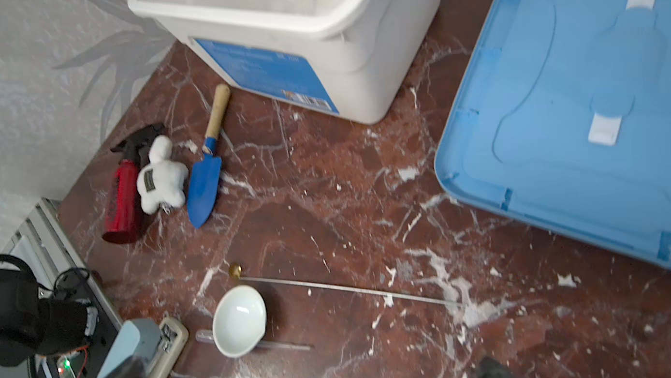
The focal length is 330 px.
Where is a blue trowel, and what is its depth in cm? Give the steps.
Pixel: (206, 171)
Endpoints: (197, 227), (219, 85)
Size in the image = √((219 − 197)² + (227 − 85)²) = 144 px
Actual size ≈ 20.8 cm
Distance from the camera = focal length × actual size / size in the image = 330 × 20.8 / 144 = 47.7 cm
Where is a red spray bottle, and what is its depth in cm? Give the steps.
Pixel: (125, 215)
Endpoints: (115, 243), (139, 130)
Size in the image = √((139 − 115)² + (243 − 130)²) = 116 px
Actual size ≈ 18.0 cm
Distance from the camera = focal length × actual size / size in the image = 330 × 18.0 / 116 = 51.2 cm
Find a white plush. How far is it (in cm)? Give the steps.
Pixel: (167, 174)
Endpoints: (159, 208), (166, 137)
Size in the image = √((166 − 159)² + (208 − 137)²) = 71 px
Actual size ≈ 10.1 cm
Distance from the camera = focal length × actual size / size in the image = 330 × 10.1 / 71 = 46.9 cm
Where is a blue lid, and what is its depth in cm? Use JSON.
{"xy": [612, 136], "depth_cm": 27.9}
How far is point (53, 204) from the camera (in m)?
0.659
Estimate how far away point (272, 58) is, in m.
0.338
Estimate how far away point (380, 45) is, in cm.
29.7
